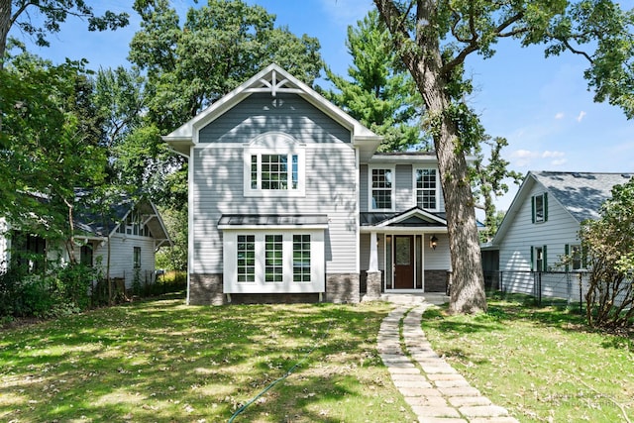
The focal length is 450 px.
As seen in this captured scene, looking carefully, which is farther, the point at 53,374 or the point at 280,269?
the point at 280,269

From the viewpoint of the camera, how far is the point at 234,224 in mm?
14328

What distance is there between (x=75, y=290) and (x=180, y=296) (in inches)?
237

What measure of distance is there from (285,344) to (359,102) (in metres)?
25.0

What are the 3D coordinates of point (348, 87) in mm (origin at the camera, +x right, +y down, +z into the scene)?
(2201, -8735, 31406)

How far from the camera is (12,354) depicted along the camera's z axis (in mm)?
7738

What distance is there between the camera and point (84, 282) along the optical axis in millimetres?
13984

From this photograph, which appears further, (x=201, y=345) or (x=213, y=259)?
(x=213, y=259)

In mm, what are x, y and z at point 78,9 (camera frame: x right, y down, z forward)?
(-7379, -6259, 13789)

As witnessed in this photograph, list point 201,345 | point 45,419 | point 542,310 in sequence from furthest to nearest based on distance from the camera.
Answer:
point 542,310, point 201,345, point 45,419

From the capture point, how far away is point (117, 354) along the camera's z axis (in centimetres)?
762

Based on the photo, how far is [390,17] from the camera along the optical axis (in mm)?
12938

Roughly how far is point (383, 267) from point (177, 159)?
13.7 metres

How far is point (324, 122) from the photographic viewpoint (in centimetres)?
1520

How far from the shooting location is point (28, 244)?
610 inches

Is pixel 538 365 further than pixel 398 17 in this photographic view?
No

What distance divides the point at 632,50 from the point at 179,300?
17130 mm

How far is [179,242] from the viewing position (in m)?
34.2

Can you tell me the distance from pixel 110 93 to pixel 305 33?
13.0 m

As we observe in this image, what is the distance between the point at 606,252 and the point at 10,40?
23.0 metres

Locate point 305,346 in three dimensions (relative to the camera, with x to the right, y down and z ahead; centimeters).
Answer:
(-21, 245, 810)

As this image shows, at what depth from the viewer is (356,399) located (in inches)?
199

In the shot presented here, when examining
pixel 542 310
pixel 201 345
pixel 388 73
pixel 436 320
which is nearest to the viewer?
pixel 201 345
